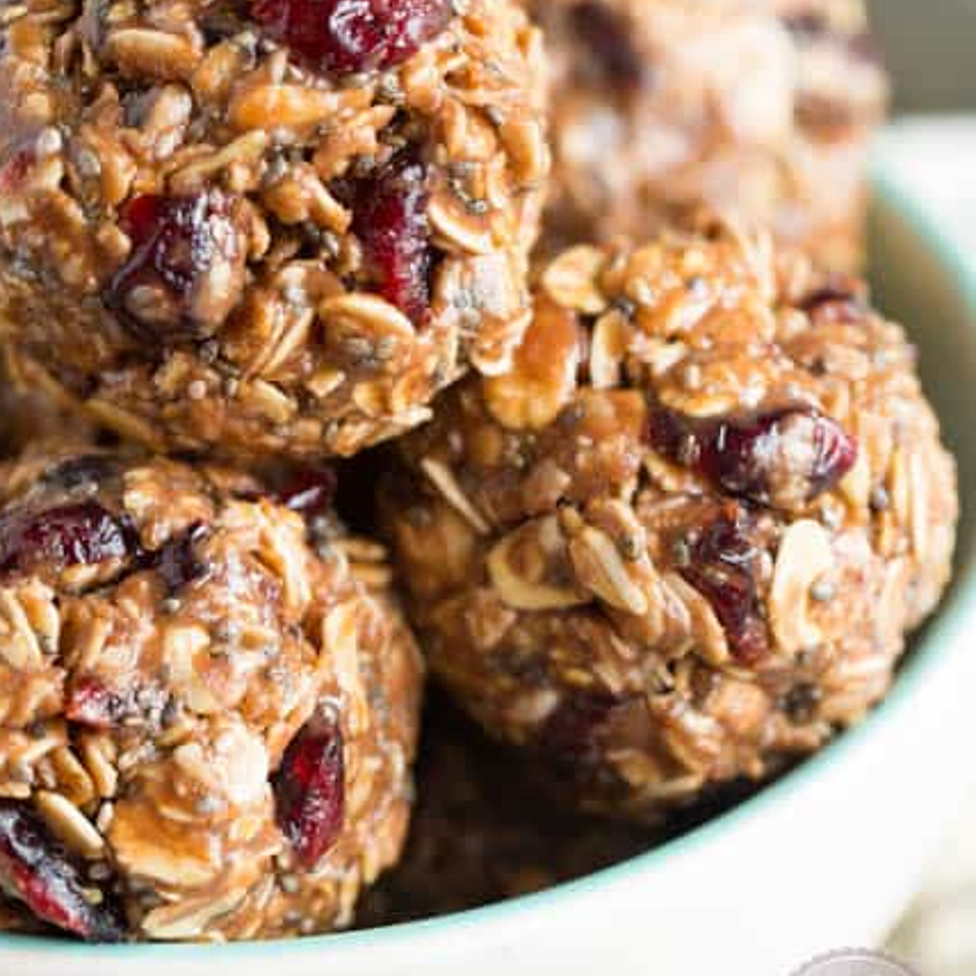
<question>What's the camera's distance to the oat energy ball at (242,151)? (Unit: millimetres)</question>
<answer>239 mm</answer>
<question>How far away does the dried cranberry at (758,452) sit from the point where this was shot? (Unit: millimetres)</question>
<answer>248 mm</answer>
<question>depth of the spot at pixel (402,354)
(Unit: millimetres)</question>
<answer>240 mm</answer>
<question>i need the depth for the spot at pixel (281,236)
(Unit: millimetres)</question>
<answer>240 mm</answer>
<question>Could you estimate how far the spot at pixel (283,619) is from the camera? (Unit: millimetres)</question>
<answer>241 mm</answer>
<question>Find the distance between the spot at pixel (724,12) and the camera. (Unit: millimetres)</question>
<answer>289 mm</answer>
